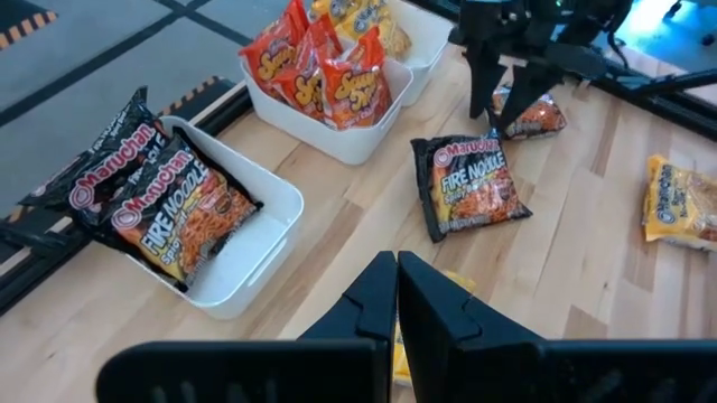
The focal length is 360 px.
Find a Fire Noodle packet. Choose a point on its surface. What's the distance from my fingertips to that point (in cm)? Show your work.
Where the fingertips would meet: pixel (395, 268), depth ≈ 11.0 cm
Fire Noodle packet: pixel (466, 188), depth ≈ 44.5 cm
Ahead = object depth − fingertip depth = 44.5 − 11.0 = 33.5 cm
Right of the fingertips ≈ 11.8 cm
Down from the fingertips ≈ -3.9 cm
Distance = √(ahead² + right² + down²) = √(33.5² + 11.8² + (-3.9)²) = 35.7 cm
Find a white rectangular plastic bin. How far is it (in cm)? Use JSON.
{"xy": [252, 241], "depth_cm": 40.8}
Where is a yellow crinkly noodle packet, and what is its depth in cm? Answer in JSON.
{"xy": [680, 197], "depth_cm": 49.2}
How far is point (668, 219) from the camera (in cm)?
48.0
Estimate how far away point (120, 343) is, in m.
0.340
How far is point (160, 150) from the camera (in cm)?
36.2
